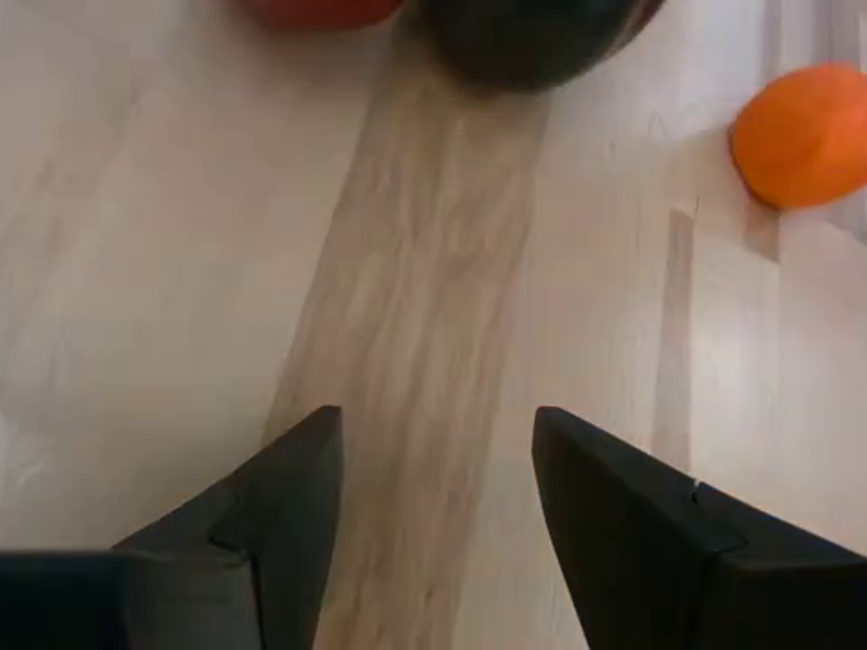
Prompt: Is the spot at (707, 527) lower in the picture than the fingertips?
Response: Yes

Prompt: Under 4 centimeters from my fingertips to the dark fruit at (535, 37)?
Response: No

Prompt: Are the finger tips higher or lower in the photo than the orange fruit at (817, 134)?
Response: Lower

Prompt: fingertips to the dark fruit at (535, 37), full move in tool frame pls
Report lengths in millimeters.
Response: 22 millimeters right, 73 millimeters up, 52 millimeters forward

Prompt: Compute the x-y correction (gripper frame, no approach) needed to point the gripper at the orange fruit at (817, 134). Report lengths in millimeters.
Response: 109 millimeters right, 52 millimeters up

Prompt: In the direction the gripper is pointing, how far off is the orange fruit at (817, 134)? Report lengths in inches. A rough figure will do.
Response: ~3 inches

